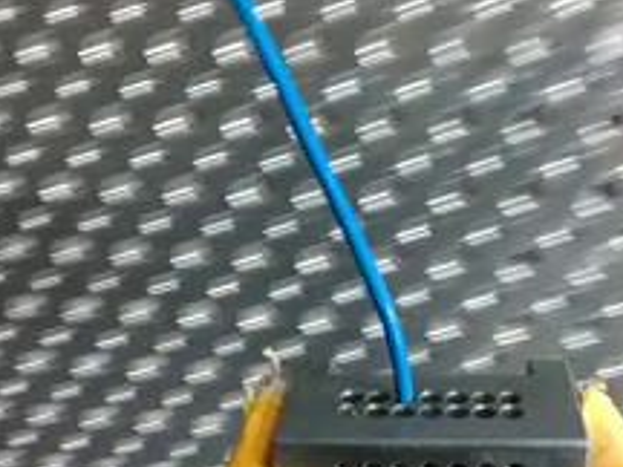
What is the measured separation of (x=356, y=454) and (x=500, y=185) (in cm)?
13.9

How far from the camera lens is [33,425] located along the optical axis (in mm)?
314

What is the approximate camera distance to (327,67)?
0.788 ft

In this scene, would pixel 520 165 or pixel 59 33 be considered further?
pixel 59 33

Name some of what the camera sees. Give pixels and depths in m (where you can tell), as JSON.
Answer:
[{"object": "dark grey connector", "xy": [431, 436], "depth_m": 0.111}, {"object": "blue cable", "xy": [307, 148]}]

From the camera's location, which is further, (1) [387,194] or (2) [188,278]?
(2) [188,278]

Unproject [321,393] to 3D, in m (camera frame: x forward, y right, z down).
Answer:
(0.123, 0.001, 0.023)

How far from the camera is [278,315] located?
0.271 m

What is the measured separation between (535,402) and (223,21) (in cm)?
16.0

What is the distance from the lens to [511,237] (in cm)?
24.1

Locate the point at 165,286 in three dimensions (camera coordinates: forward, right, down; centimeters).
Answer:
(27.9, -4.5, 1.7)

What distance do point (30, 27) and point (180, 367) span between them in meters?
0.110

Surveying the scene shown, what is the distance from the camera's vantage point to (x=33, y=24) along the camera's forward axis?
0.262 meters

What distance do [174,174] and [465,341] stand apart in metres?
0.099

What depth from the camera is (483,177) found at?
0.778 ft

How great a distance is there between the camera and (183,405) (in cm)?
29.2

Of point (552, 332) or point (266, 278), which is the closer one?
point (552, 332)

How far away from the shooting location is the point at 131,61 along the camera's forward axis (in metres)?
0.257
